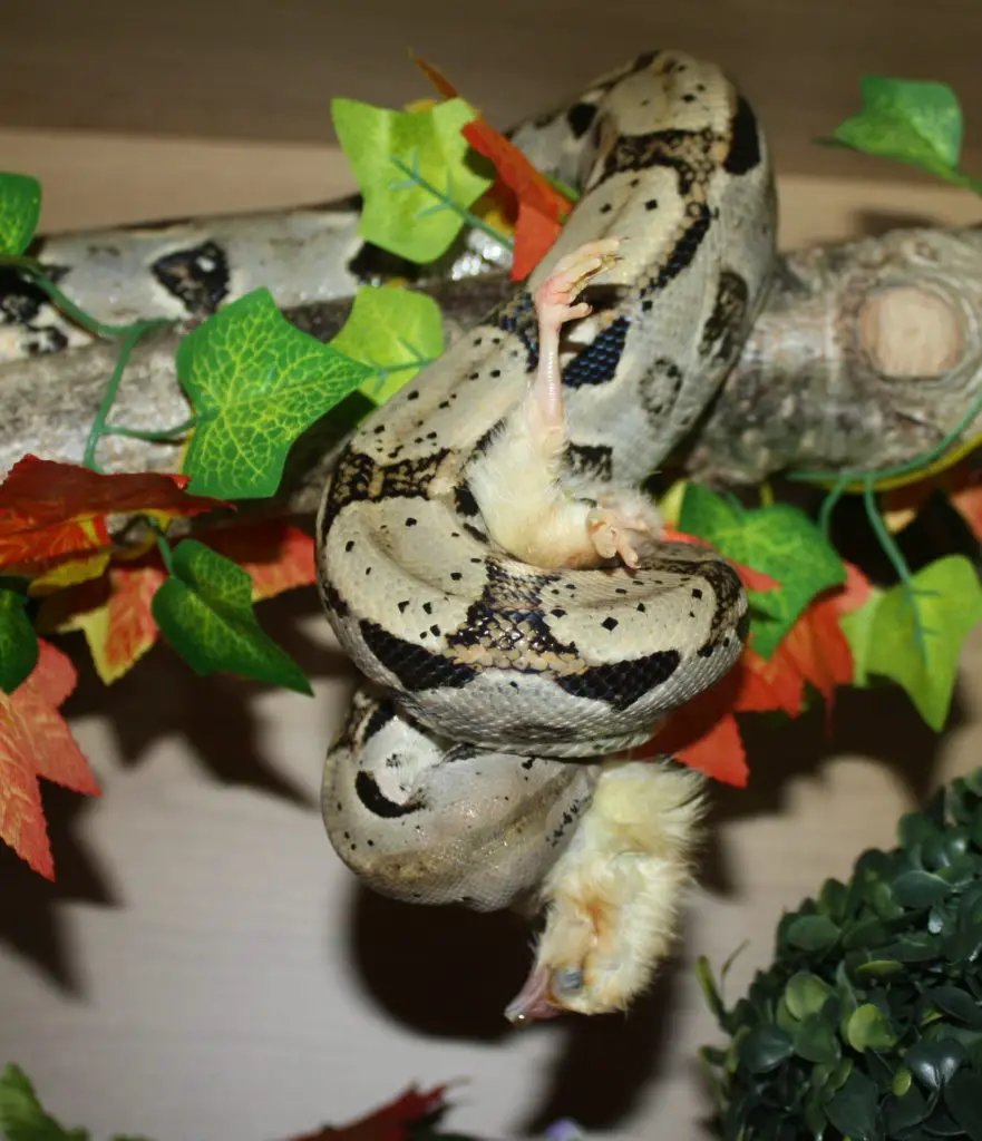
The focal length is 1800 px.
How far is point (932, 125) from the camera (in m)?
0.501
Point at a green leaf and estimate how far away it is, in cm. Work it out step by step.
Position in the image: (254, 393)
Opposite edges: (216, 494), (284, 319)
Apparent span = sqrt((284 - 216)^2 + (494 - 319)^2) = 188 px
Real span: about 4.6 cm
Depth = focal length * real span / apparent span = 1800 * 4.6 / 188 = 44.0 cm
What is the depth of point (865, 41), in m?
0.551
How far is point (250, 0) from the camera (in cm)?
53.6
